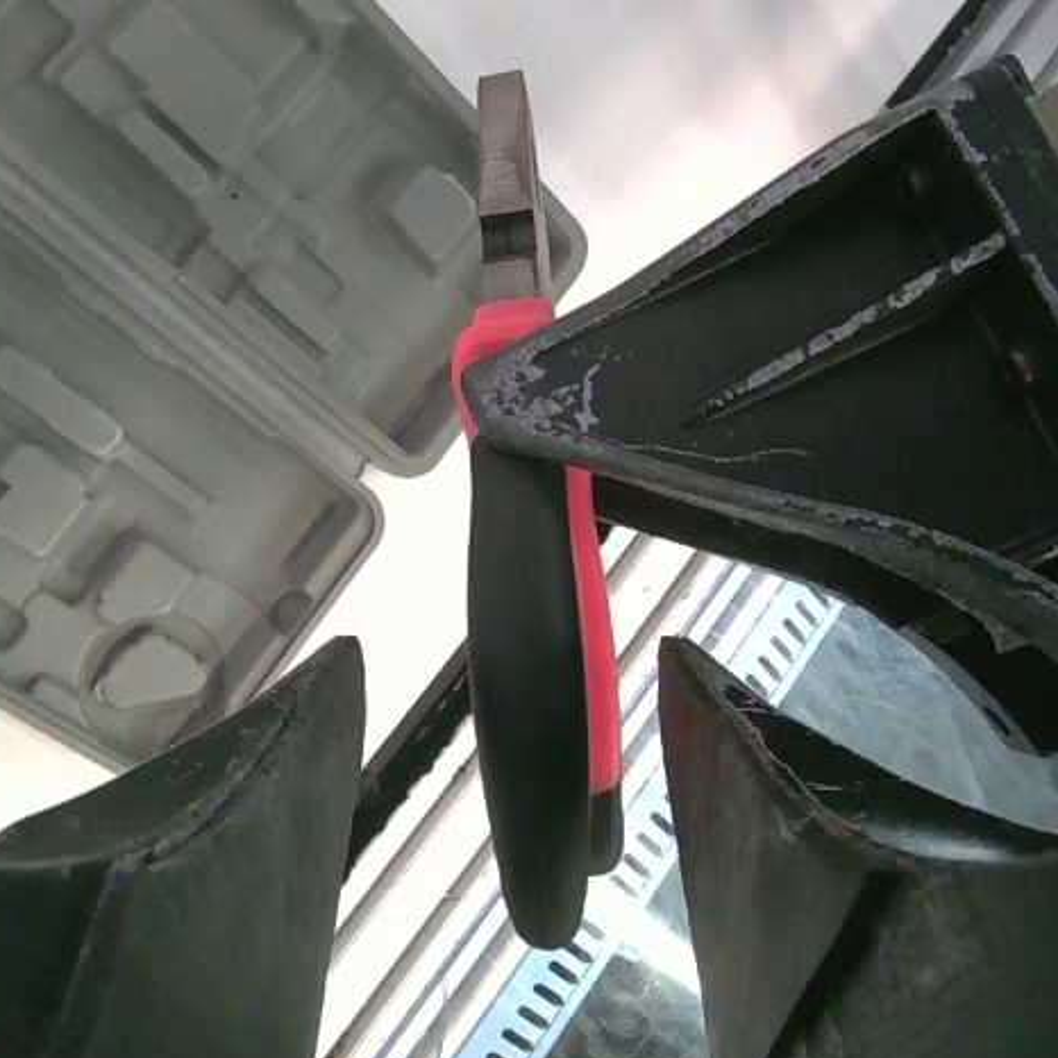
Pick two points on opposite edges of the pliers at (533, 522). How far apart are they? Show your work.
Actual span ~ 16.1 cm
Edge pixels: (506, 73), (560, 943)
Apparent span = sqrt((560 - 506)**2 + (943 - 73)**2) = 872 px
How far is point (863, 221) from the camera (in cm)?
12.9
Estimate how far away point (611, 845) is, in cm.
17.1
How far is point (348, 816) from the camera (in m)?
0.134
